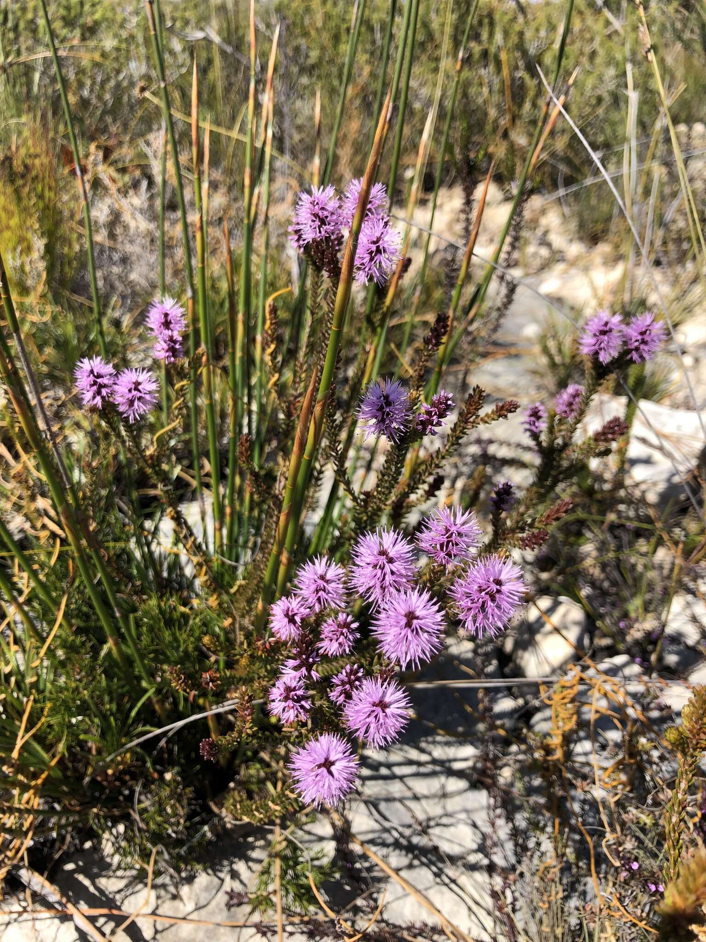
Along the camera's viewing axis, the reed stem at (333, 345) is 19.5 centimetres out.
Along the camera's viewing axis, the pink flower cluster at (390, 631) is 22.0 centimetres out.
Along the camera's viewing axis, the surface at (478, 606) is 22.4 centimetres out.
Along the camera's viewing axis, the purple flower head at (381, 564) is 22.8 centimetres out.
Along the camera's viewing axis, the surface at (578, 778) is 32.7 centimetres out.
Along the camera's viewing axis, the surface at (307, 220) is 25.8 centimetres out.
